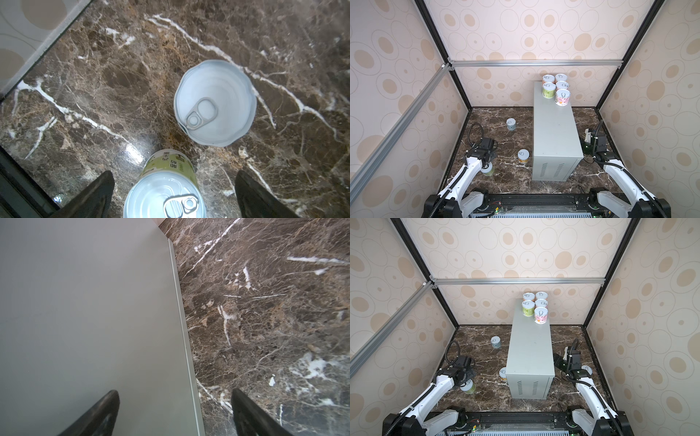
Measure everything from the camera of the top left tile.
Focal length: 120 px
To be level with the short green-labelled can at (x=164, y=188), the gripper must still advance 0.008 m.
With respect to the gripper tips, the lateral displacement of the short green-labelled can at (x=164, y=188) is 0.007 m to the left.
On the wrist cam picture, the short green-labelled can at (x=164, y=188) is away from where the fingers aim, vertically, by 0.023 m down.
